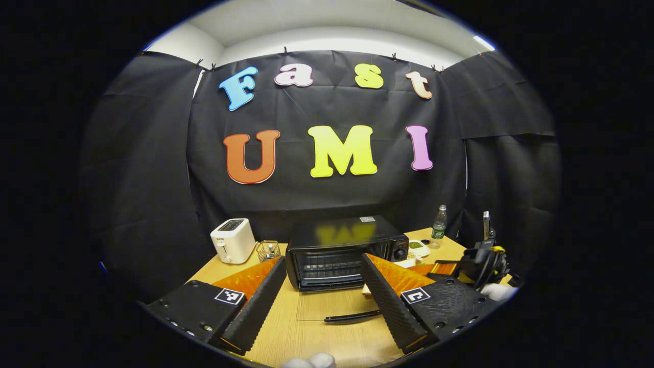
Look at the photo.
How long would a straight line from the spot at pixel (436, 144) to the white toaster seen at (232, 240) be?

119.2 cm.

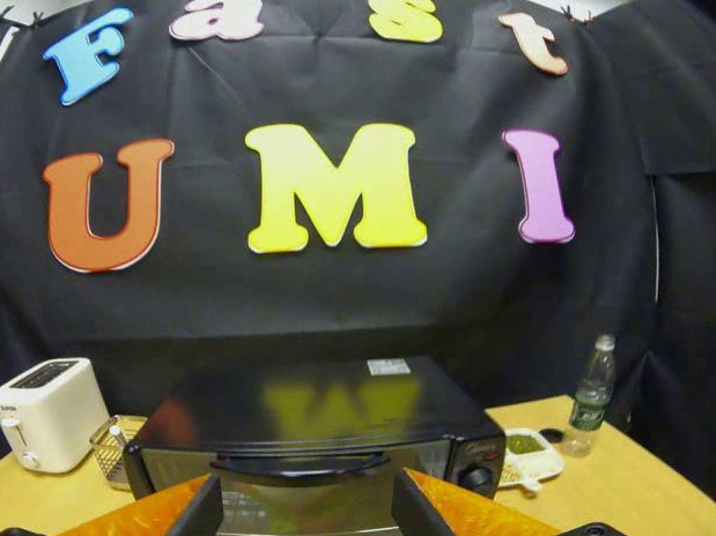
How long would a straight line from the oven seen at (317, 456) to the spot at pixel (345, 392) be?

12.0 cm.

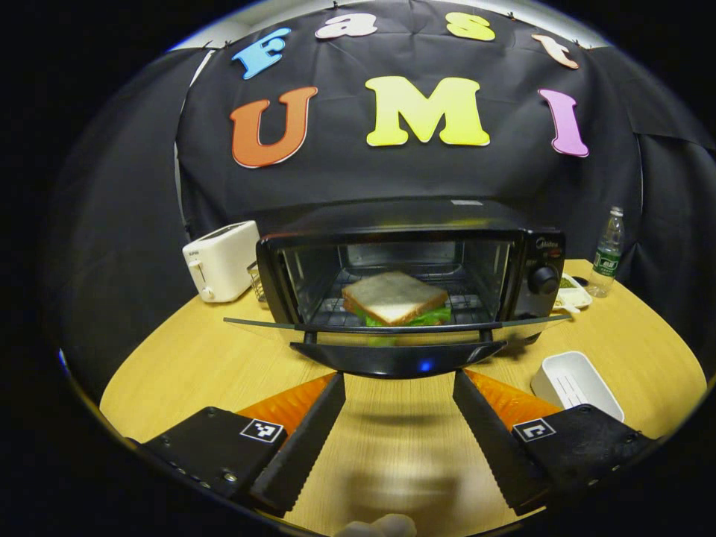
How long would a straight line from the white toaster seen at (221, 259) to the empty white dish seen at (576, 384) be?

65.5 cm.

